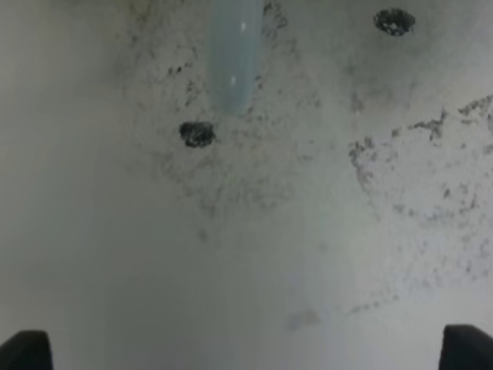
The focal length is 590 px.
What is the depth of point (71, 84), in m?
0.197
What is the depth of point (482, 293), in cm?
20.6
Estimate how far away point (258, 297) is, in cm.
21.6
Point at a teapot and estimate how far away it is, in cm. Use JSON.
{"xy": [235, 42], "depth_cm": 18.7}
